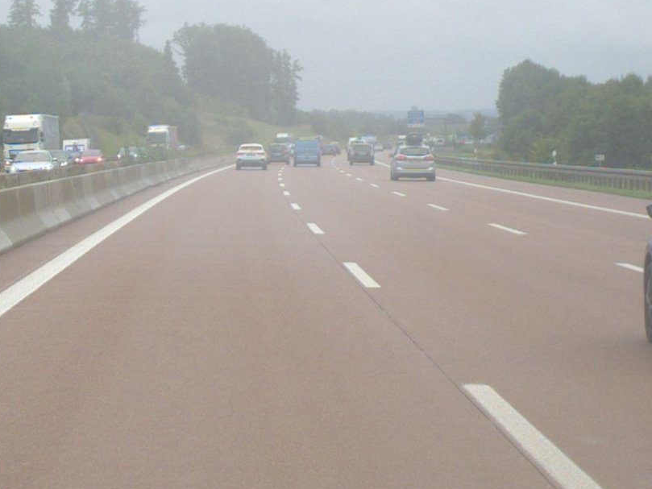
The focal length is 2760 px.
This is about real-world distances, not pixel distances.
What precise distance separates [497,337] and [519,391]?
4638 millimetres

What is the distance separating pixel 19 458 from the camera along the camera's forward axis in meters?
13.0

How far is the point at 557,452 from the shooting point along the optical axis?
1362cm

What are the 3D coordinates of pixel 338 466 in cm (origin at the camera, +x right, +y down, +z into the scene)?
(5, 103, 1292)

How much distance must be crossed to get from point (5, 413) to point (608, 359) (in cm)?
559

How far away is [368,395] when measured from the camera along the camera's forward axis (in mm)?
16406

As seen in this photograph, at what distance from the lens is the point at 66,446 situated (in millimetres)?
13619

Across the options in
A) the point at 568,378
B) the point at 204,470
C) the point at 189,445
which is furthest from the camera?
the point at 568,378

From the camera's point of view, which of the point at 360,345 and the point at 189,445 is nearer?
the point at 189,445

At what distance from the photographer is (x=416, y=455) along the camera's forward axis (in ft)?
44.1

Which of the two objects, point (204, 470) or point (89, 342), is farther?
point (89, 342)

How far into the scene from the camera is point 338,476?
12.5 meters

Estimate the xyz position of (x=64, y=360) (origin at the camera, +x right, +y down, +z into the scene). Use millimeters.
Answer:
(-1779, 780, 18716)

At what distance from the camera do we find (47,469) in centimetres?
1258

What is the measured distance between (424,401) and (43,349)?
4282 millimetres

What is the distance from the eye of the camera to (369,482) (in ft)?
40.6

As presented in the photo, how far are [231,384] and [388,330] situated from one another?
5000mm

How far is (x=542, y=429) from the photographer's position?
1462cm

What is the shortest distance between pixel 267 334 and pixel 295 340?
65 centimetres

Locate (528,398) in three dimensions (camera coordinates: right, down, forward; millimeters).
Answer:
(1194, 901, 16382)

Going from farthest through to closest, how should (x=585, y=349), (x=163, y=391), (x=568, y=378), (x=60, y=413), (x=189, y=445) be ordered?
1. (x=585, y=349)
2. (x=568, y=378)
3. (x=163, y=391)
4. (x=60, y=413)
5. (x=189, y=445)

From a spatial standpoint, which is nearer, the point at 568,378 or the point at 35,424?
the point at 35,424

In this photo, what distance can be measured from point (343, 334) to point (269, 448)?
790 cm
